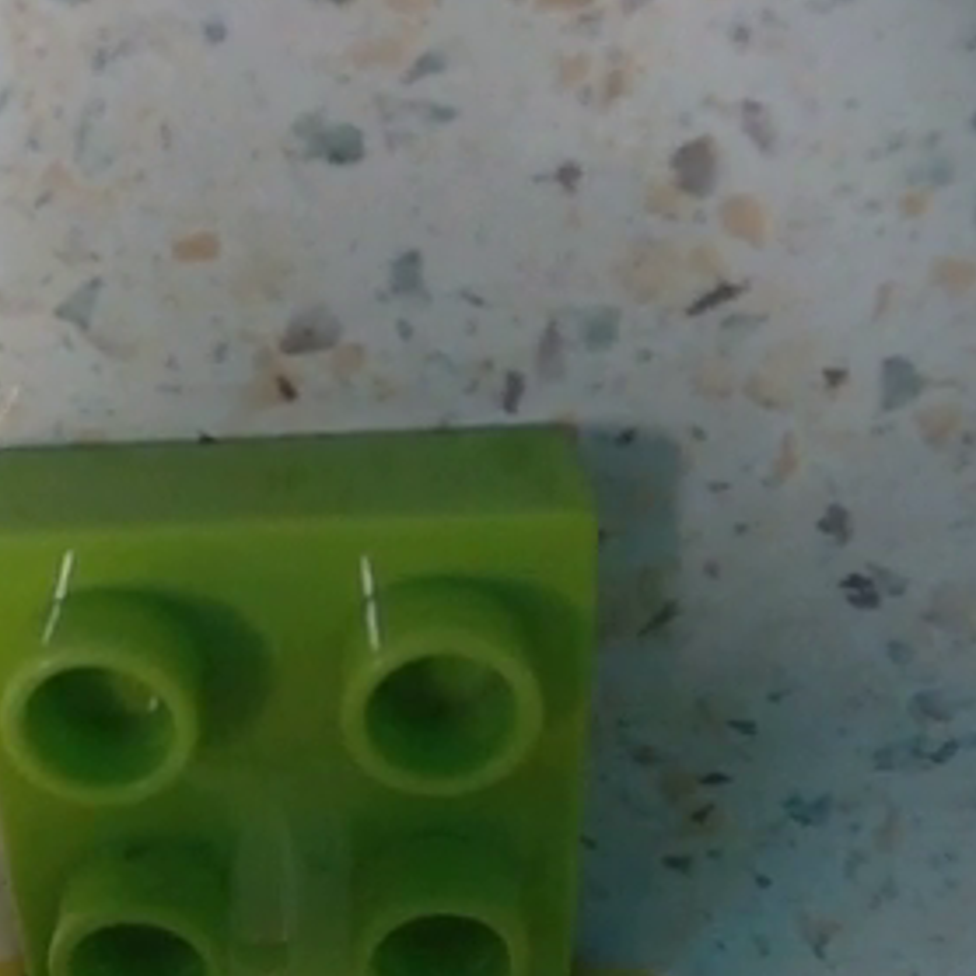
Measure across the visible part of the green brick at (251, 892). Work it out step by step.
True span ≈ 3.1 cm
Edges: (15, 892), (575, 892)
Span in the image = 575 - 15 = 560 px
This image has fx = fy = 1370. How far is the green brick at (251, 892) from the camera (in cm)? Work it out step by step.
Depth = focal length × true span / span in the image = 1370 × 3.1 / 560 = 7.6 cm
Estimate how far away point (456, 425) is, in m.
0.072
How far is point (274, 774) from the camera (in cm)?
7.2
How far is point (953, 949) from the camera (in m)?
0.091
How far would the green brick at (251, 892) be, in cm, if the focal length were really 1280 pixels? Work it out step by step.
Depth = focal length × true span / span in the image = 1280 × 3.1 / 560 = 7.1 cm
